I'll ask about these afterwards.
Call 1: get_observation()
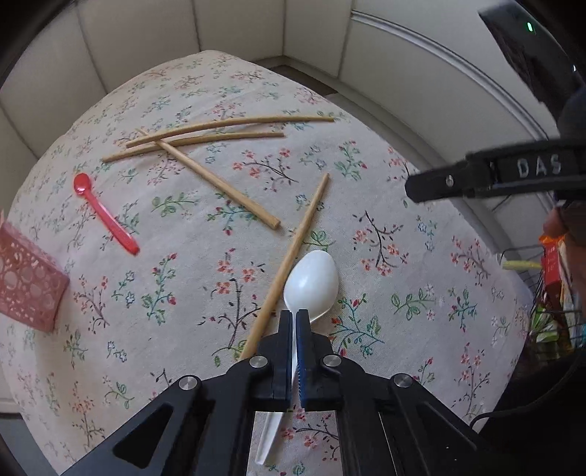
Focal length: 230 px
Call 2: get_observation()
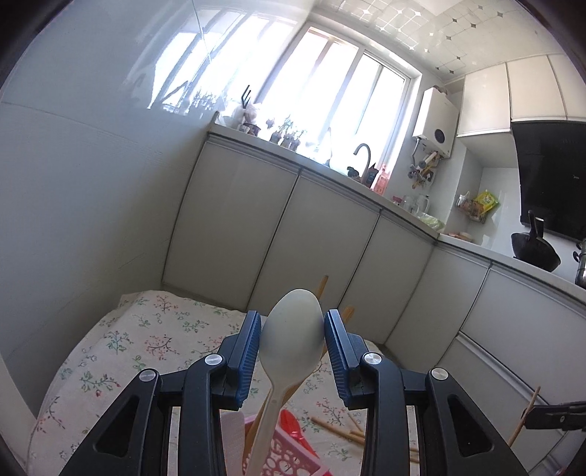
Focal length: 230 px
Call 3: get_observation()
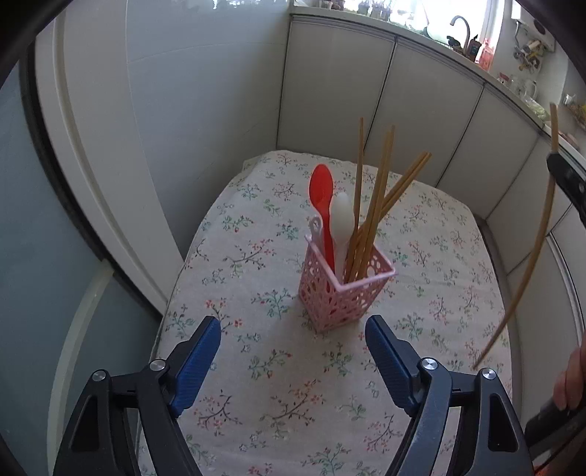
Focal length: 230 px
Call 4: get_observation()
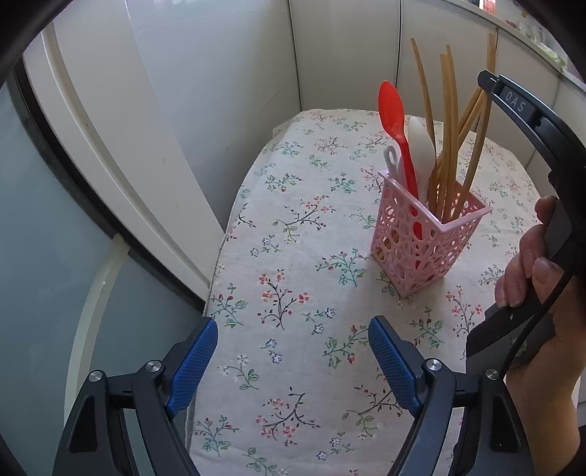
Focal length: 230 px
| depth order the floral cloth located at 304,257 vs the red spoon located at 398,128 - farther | The floral cloth. |
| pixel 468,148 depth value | 0.352 meters. |
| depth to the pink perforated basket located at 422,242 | 0.153 meters. |
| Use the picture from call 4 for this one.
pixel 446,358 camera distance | 0.164 meters. |
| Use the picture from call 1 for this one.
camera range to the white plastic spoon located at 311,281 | 0.143 meters. |
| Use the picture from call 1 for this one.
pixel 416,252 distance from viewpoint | 0.174 meters. |
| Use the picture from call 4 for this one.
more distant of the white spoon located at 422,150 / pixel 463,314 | Pixel 463,314. |
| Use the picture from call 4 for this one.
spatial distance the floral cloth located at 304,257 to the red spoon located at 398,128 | 0.158 meters. |
